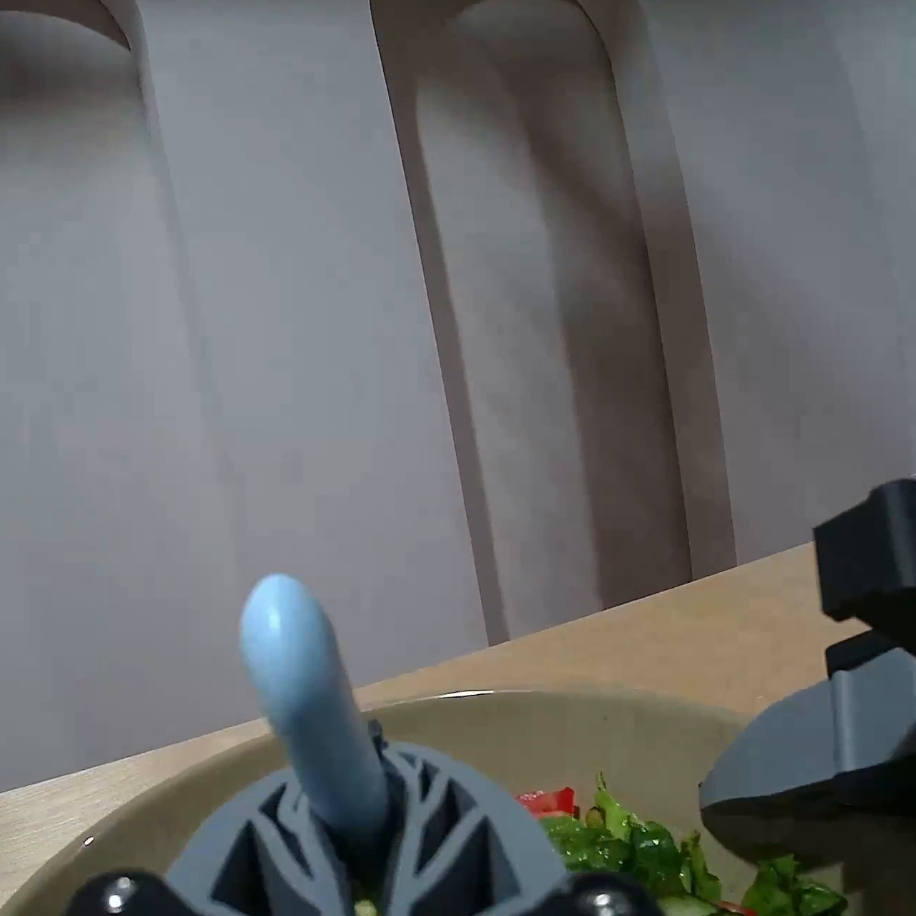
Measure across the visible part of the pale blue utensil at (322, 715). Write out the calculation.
Physical size: about 1.1 cm
Edge pixels: (275, 734), (356, 703)
Apparent size = sqrt((356 - 275)^2 + (734 - 703)^2) = 87 px
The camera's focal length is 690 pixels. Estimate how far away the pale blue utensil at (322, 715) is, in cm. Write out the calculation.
Depth = focal length * physical size / apparent size = 690 * 1.1 / 87 = 8.7 cm
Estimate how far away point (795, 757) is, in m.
0.155
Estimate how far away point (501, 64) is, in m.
1.706
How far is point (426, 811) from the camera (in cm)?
9.8
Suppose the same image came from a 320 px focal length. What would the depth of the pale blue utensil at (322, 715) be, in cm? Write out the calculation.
Depth = focal length * physical size / apparent size = 320 * 1.1 / 87 = 4.0 cm
